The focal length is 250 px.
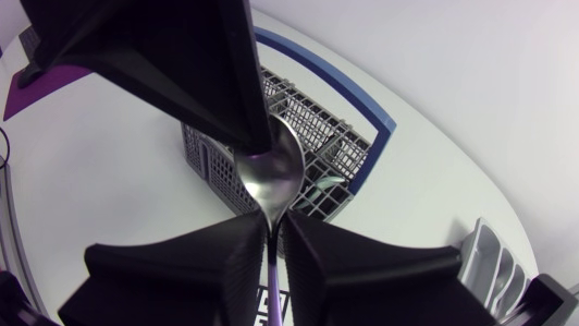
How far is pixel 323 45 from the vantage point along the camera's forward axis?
720 millimetres

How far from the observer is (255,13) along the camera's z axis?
759mm

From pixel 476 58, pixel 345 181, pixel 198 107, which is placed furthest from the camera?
pixel 476 58

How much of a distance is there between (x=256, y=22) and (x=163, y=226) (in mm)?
690

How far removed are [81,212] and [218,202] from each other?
216 millimetres

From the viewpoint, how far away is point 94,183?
0.29 m

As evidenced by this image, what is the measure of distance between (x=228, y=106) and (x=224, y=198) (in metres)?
0.26

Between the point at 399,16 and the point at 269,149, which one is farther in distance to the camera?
the point at 399,16

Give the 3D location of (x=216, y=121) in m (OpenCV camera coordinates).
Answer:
(-0.025, -0.014, 0.080)

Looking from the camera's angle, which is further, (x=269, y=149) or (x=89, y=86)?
(x=89, y=86)

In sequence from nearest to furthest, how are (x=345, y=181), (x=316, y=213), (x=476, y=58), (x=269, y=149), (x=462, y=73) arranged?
(x=269, y=149) → (x=316, y=213) → (x=345, y=181) → (x=476, y=58) → (x=462, y=73)

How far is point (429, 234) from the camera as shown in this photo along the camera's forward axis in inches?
15.17

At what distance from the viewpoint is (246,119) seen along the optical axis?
0.280 feet

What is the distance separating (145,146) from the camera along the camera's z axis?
13.99 inches

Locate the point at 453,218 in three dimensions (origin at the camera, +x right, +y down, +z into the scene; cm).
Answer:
(33.8, 11.8, 42.1)

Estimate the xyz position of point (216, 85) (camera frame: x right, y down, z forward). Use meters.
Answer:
(-0.024, -0.025, 0.076)

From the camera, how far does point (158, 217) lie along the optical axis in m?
0.30

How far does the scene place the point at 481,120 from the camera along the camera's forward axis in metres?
0.51

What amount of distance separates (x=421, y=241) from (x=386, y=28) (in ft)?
1.73

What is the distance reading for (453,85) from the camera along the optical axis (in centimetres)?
51.8

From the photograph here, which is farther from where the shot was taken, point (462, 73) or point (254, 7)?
point (254, 7)

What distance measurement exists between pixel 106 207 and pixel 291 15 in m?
0.77

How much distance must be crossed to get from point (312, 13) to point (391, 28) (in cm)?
26.0
